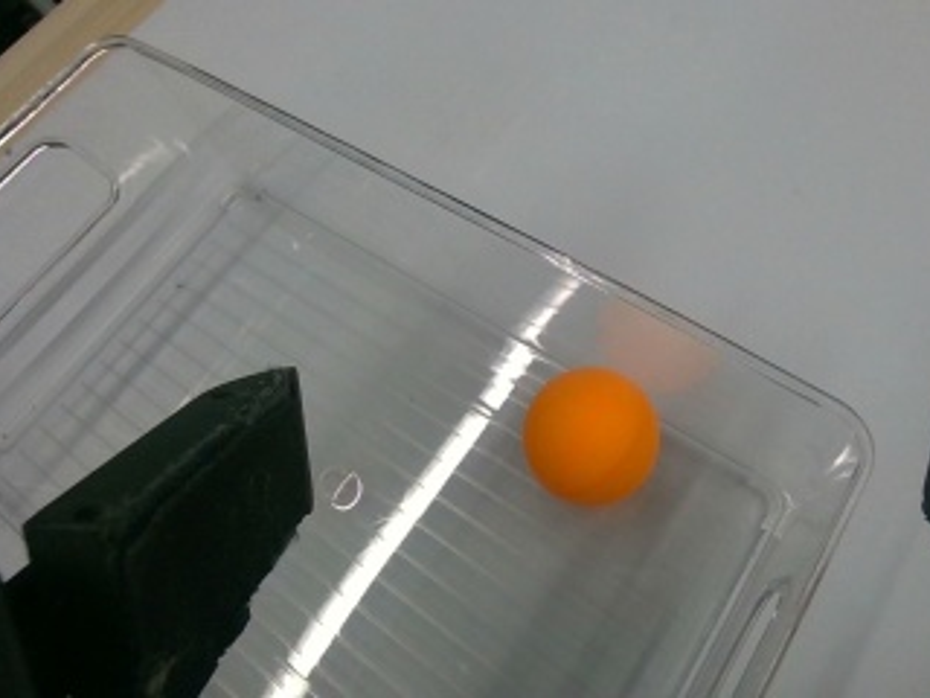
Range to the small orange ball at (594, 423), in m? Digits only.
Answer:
0.169
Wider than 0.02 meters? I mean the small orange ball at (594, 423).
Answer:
Yes
